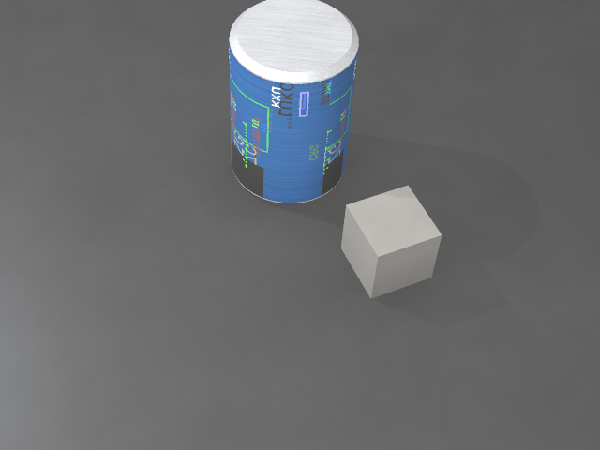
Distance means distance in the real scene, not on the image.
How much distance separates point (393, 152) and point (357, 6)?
0.499ft

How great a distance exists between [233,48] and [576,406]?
274 mm

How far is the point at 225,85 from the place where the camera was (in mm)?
697

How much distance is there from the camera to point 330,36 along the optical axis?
1.861ft

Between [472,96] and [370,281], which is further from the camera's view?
[472,96]

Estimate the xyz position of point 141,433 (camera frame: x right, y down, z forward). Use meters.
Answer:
(-0.084, 0.110, 0.527)

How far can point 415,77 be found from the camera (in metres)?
0.711

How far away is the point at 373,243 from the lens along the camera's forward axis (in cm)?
56.2

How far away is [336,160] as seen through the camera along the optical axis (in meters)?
0.616

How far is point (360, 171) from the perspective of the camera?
65.2 cm

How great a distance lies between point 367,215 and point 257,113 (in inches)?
3.39

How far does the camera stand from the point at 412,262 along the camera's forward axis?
0.577m

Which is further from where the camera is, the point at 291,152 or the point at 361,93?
the point at 361,93

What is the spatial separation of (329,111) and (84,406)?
0.213 m

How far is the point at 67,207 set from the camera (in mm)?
622

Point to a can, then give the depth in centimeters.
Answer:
[291, 97], 55.6 centimeters

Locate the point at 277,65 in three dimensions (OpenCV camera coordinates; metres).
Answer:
(-0.012, -0.088, 0.550)

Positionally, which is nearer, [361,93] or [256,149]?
[256,149]
